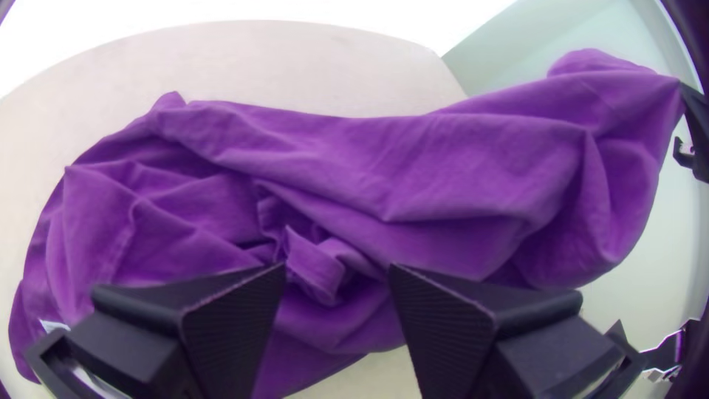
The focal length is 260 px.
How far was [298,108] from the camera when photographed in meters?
0.24

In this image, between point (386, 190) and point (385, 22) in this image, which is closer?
point (386, 190)

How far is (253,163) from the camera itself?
5.65 inches

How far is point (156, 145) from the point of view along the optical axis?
0.14 meters

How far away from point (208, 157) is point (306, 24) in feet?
0.87

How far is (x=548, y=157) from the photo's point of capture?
0.10 m

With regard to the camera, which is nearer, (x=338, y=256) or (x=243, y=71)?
(x=338, y=256)

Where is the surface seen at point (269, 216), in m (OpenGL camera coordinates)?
(-0.040, -0.007, -0.149)

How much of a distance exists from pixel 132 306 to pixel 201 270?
93 millimetres

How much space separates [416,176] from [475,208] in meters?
0.04

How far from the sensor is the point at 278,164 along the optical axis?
14.3 cm

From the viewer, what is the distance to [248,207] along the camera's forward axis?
148mm

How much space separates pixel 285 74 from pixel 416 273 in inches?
9.54

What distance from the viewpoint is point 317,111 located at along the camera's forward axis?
0.25 metres

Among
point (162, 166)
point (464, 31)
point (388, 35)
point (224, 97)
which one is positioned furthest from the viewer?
point (464, 31)

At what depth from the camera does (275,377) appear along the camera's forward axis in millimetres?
134

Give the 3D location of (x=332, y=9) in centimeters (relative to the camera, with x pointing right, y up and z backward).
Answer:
(-0.7, 32.9, -33.8)

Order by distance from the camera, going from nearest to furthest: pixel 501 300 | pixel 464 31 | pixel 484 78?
pixel 501 300, pixel 464 31, pixel 484 78

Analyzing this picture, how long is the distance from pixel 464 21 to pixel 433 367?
2.691 feet

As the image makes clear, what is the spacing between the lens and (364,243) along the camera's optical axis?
132 mm

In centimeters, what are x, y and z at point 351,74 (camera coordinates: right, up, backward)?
(1.9, 16.4, -29.5)

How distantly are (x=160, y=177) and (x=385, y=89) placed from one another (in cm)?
29.1
